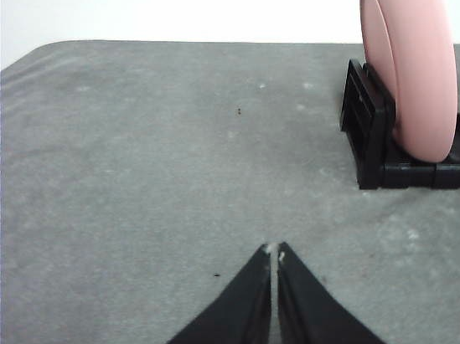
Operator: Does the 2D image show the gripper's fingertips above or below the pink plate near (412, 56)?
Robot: Below.
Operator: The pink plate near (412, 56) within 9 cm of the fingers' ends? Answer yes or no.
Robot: No.
